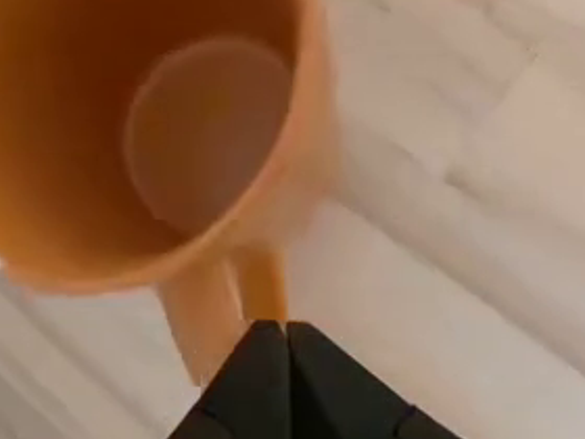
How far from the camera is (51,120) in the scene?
0.557ft

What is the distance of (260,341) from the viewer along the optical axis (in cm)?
9.6

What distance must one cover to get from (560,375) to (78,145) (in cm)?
14.6

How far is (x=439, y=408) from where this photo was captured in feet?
0.648

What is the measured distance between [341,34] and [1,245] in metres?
0.128

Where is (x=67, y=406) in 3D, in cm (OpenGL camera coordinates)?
(-7.6, -6.3, -22.0)

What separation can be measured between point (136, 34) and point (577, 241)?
135 mm

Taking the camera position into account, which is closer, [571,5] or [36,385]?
[571,5]

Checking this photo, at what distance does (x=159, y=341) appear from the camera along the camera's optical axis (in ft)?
0.705

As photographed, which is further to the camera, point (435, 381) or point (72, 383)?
point (72, 383)

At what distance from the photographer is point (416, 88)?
207 mm

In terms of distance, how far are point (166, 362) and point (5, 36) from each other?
0.111m

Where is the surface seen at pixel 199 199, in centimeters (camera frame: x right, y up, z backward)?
(-2.8, 0.6, -20.2)

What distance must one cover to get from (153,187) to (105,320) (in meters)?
0.050

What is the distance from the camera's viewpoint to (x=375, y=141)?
8.19 inches

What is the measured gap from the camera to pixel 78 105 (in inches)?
7.12

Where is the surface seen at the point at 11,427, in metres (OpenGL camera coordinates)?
(-0.097, -0.072, -0.223)

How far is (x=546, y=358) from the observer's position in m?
0.193

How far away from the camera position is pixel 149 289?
217 millimetres

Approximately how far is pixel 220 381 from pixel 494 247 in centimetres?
13.4

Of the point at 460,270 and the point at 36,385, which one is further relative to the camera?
the point at 36,385
